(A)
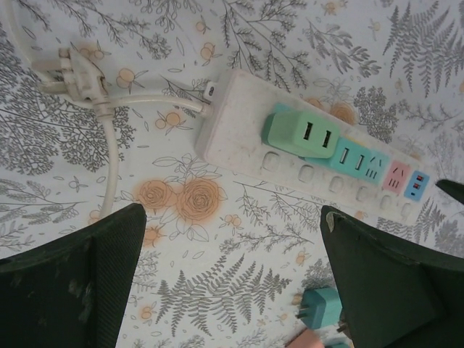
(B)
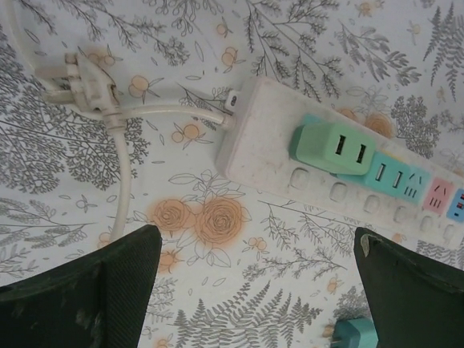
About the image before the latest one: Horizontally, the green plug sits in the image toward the right.
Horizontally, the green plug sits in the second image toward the right.
